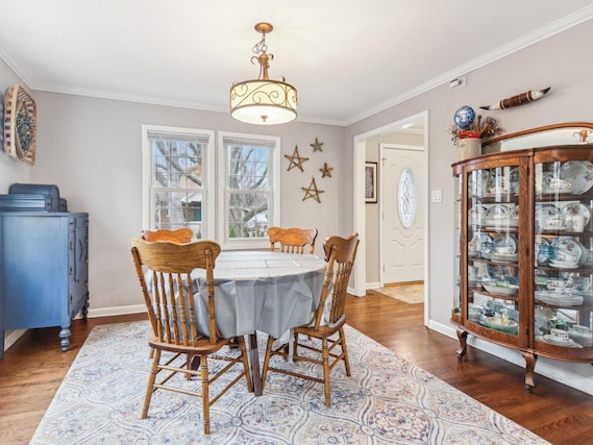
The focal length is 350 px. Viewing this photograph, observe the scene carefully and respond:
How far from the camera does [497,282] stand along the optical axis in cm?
258

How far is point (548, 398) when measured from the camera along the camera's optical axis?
2198 mm

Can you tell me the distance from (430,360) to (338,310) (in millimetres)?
1106

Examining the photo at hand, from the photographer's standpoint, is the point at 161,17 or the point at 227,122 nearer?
the point at 161,17

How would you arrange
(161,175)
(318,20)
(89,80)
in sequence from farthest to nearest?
(161,175)
(89,80)
(318,20)

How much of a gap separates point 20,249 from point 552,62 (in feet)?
13.9

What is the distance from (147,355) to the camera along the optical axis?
276cm

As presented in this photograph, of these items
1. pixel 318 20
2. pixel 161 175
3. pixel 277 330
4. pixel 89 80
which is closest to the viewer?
pixel 277 330

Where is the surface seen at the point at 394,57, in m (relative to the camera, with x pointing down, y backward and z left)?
(-1.41, -2.99, -0.84)

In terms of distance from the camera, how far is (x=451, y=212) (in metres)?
3.28

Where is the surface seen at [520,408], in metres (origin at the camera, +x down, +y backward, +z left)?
(1.10, -2.09, -1.33)

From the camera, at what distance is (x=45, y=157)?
3.57m

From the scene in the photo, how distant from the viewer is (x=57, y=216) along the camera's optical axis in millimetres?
2807

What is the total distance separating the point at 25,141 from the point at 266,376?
9.61 feet

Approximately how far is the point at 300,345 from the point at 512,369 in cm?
159

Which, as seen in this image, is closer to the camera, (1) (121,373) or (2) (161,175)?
(1) (121,373)

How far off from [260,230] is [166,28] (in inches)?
103

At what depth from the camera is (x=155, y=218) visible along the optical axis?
407 centimetres

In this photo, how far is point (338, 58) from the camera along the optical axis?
9.85 feet

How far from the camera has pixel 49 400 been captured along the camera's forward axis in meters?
2.08

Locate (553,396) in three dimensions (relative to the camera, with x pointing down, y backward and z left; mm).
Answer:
(1098, -2224, -1623)

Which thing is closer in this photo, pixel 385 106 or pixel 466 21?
pixel 466 21

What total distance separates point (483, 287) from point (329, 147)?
2.90 metres
